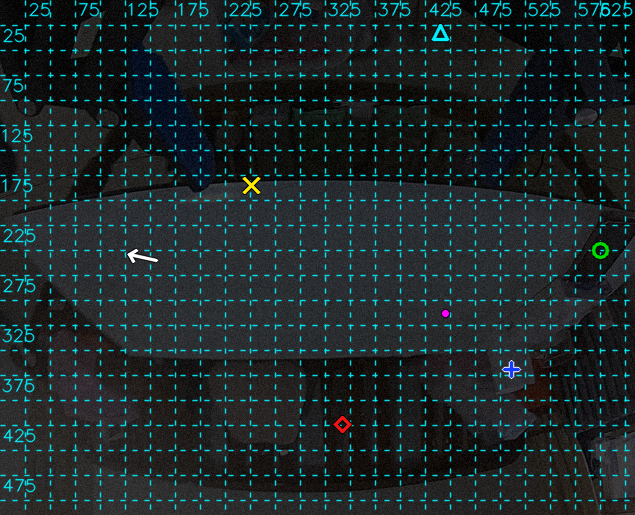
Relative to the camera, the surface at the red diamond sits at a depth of 138 centimetres.
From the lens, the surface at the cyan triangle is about 59 centimetres away.
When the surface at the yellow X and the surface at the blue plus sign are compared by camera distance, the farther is the surface at the blue plus sign.
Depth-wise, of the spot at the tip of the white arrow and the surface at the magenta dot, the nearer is the spot at the tip of the white arrow.
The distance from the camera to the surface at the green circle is 36 centimetres.
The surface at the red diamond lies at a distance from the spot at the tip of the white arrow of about 130 centimetres.
